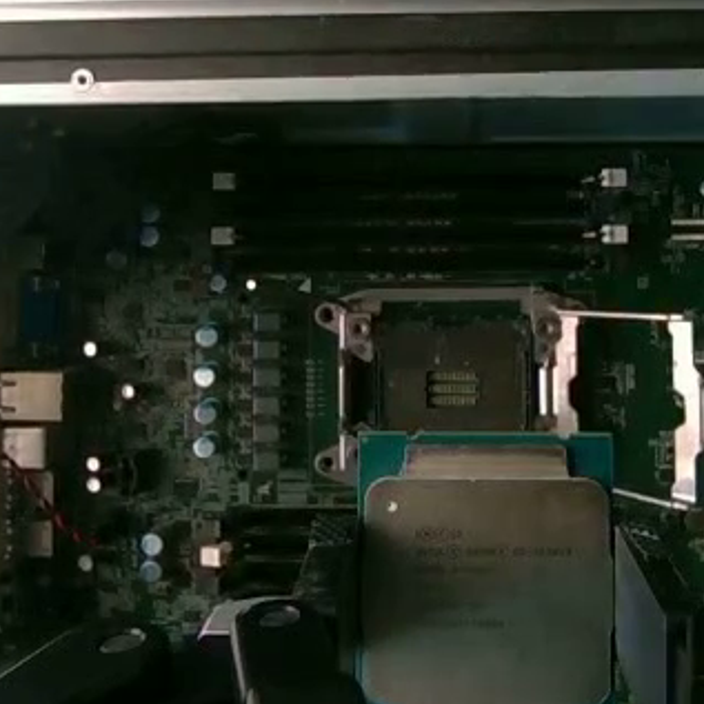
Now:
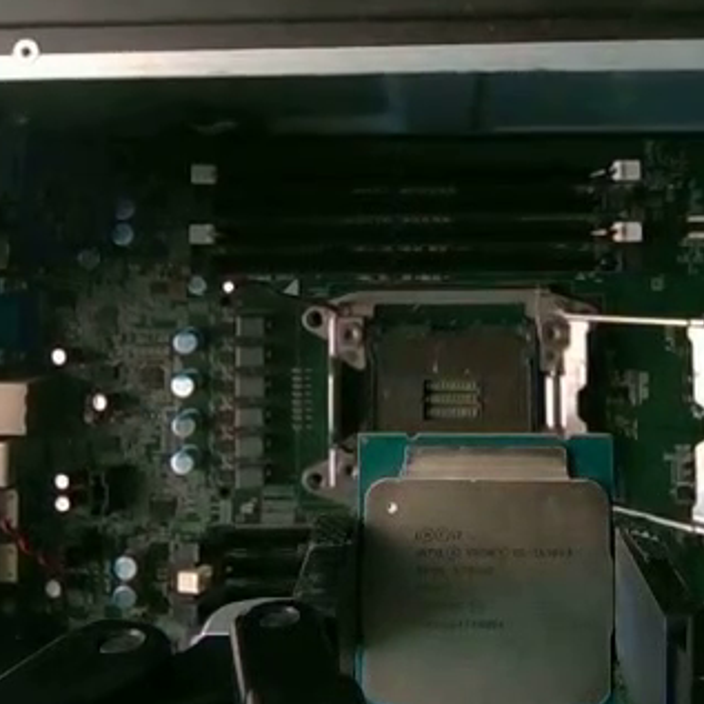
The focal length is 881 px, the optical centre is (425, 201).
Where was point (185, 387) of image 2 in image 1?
[206, 377]
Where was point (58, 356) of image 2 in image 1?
[90, 348]
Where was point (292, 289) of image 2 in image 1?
[305, 287]
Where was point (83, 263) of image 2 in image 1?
[111, 263]
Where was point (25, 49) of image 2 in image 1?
[81, 78]
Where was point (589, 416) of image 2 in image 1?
[579, 404]
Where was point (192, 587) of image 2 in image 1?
[213, 561]
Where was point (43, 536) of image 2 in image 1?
[76, 514]
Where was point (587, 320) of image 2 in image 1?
[577, 316]
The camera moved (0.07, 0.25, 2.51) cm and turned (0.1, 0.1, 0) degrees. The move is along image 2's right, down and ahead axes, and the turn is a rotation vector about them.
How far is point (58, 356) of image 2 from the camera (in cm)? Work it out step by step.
Same point in image 1: (90, 348)
Lens distortion: small
Without the rotation = (90, 348) rotated by (-0.1, -0.1, 0) degrees = (88, 350)
Parallax in x = 88 - 58 = 30 px
Pixels from centre = 88 - 425 = -337 px
Depth = (focal length * move right - pixels from centre * move ahead) / parallax = (881 * 0.07 - (-337) * 2.51) / 30 = (61.67 - (-845.87)) / 30 = 907.54 / 30 = 30.3 cm
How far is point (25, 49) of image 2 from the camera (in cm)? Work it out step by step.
Same point in image 1: (81, 78)
Lens distortion: small
Without the rotation = (81, 78) rotated by (-0.1, -0.1, 0) degrees = (79, 79)
Parallax in x = 79 - 25 = 54 px
Pixels from centre = 79 - 425 = -346 px
Depth = (focal length * move right - pixels from centre * move ahead) / parallax = (881 * 0.07 - (-346) * 2.51) / 54 = (61.67 - (-868.46)) / 54 = 930.13 / 54 = 17.2 cm
